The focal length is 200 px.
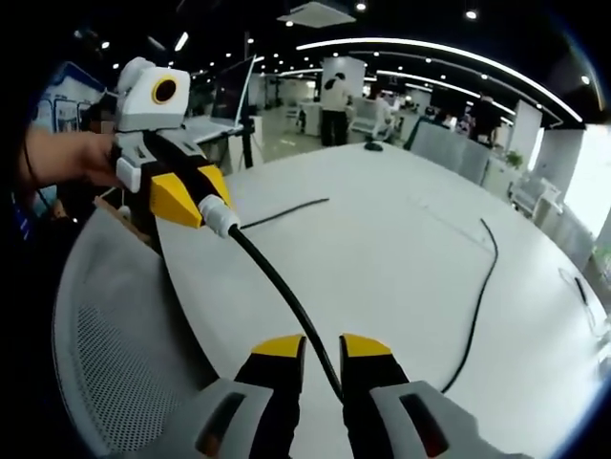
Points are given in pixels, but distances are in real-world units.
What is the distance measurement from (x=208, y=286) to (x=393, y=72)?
6403mm

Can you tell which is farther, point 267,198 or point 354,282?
point 267,198

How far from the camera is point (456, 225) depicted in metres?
0.462

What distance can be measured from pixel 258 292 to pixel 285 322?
0.065m

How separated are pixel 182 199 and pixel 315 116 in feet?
13.917

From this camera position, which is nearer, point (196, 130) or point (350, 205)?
point (350, 205)

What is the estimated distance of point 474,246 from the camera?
1.300ft

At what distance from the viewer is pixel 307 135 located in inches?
156.99

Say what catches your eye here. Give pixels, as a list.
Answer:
- grey mesh chair seat (125, 363)

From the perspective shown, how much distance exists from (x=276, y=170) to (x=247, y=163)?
227mm

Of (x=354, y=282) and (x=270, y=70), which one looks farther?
(x=270, y=70)

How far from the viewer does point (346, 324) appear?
0.253m

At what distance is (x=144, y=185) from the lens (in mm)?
95

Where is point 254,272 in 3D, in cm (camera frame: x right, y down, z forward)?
(-9.7, 5.4, 31.2)

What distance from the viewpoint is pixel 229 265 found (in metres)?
0.318

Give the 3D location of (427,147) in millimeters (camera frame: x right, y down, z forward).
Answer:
(647, -520, 950)

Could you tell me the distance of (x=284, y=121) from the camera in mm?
4271

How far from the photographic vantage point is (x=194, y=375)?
177mm
